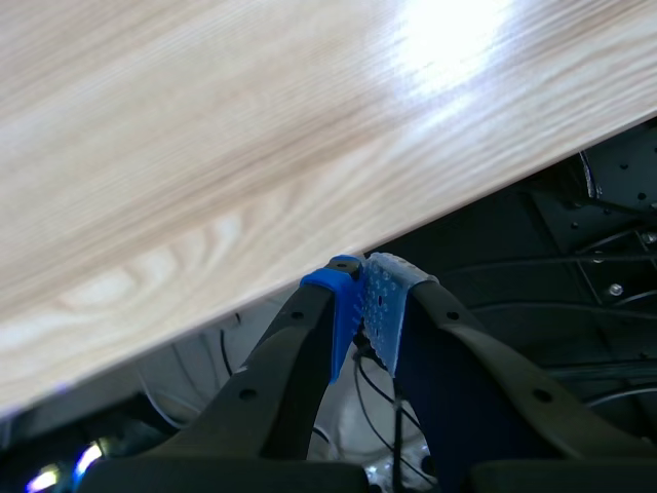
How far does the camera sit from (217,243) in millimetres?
162

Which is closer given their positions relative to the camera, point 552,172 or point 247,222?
point 247,222

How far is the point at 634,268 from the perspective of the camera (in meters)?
0.34

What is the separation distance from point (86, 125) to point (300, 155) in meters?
0.10

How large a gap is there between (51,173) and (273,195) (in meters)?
0.10

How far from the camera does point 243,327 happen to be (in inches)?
35.15

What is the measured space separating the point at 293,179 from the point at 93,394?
0.99 metres

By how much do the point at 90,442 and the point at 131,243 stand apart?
29.97 inches

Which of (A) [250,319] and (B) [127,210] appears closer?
(B) [127,210]

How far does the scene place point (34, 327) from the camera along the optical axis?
0.17 meters

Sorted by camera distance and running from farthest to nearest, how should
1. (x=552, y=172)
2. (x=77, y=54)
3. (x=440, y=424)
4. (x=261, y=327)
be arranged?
(x=261, y=327), (x=552, y=172), (x=77, y=54), (x=440, y=424)

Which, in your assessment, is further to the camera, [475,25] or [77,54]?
[77,54]

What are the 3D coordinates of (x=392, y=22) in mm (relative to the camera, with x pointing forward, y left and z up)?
(159, -24, 92)

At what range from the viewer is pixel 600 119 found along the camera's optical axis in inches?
5.71

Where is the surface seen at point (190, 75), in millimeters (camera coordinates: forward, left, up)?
(170, 60, 76)

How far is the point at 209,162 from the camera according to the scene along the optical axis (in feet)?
0.54

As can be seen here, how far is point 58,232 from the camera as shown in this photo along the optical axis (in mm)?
173

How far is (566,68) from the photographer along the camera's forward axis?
14.8 centimetres

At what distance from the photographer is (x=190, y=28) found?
17.1 centimetres

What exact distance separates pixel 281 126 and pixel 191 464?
5.48 inches

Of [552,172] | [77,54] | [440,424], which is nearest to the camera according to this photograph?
[440,424]

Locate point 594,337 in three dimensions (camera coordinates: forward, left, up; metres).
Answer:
(0.348, -0.230, -0.072)

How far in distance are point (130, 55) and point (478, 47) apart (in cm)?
14.6
